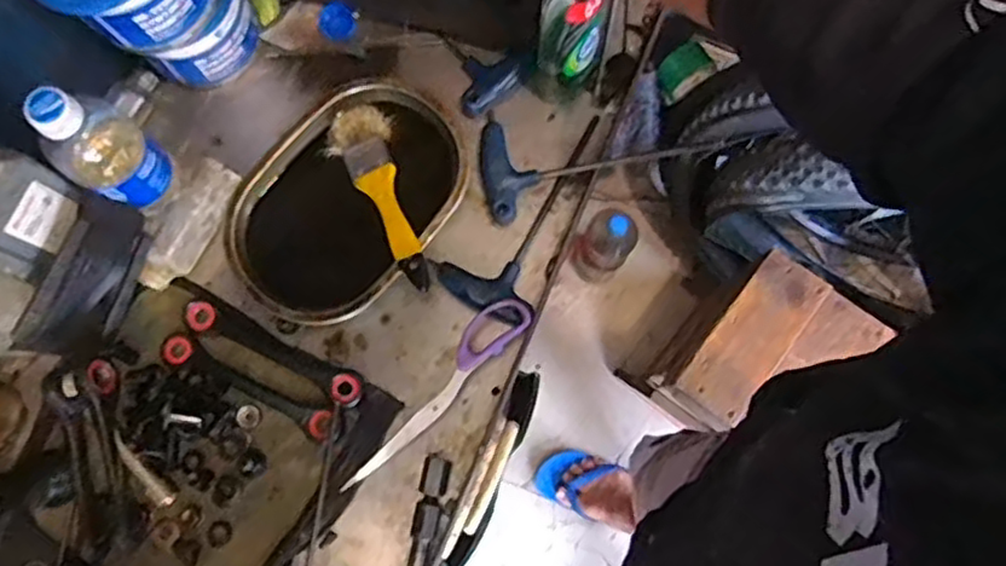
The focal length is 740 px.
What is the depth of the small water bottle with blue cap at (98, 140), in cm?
55.4
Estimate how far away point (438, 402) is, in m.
0.583
